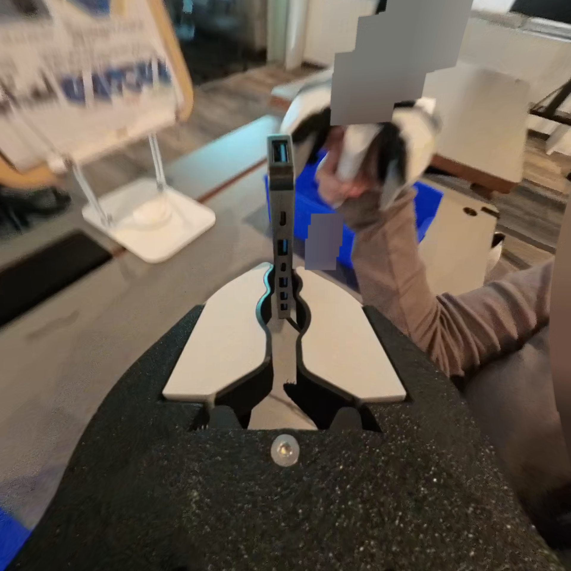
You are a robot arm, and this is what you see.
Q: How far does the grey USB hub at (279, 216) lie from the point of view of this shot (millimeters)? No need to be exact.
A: Roughly 95 millimeters.
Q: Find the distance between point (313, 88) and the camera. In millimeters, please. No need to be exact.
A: Roughly 181 millimeters.
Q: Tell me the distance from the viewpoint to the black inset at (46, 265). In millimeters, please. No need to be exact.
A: Roughly 400 millimeters.
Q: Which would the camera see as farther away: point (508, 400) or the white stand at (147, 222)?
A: The white stand at (147, 222).
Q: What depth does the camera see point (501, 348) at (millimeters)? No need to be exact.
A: Roughly 279 millimeters.
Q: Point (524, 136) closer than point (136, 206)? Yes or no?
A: No.
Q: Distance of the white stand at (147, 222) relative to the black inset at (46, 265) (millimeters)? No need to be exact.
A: Roughly 172 millimeters.
